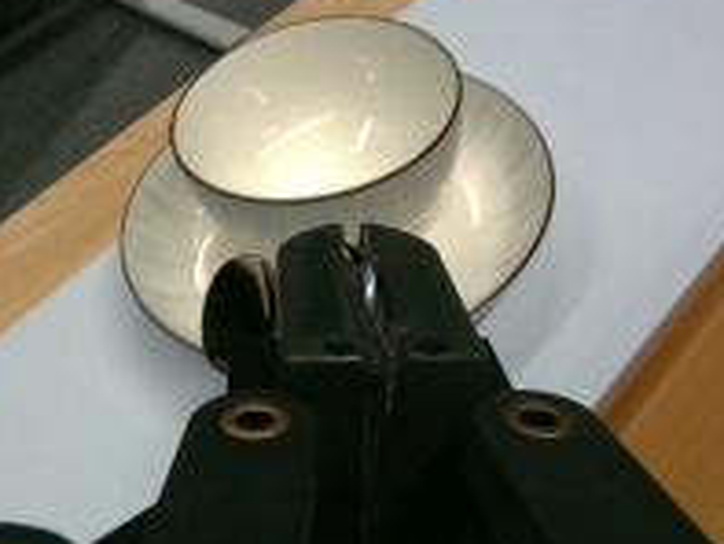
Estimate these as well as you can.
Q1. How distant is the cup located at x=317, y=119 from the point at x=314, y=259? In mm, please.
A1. 250 mm

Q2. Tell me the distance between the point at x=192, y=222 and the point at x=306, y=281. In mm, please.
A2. 265 mm

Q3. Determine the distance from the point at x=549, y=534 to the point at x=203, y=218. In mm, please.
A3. 311 mm

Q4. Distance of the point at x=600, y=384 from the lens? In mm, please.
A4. 291 mm

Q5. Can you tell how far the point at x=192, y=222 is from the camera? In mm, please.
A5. 356 mm

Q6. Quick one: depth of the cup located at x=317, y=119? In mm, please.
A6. 353 mm

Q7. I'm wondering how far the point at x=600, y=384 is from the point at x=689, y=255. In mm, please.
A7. 70 mm

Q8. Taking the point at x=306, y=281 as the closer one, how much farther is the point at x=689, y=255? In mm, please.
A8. 221 mm

